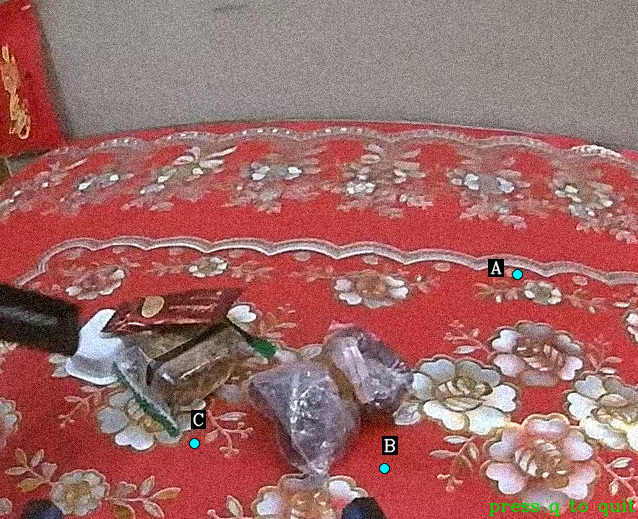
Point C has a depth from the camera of 0.238 m.
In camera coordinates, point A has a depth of 0.351 m.
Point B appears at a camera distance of 0.224 m.
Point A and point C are 0.244 m apart.
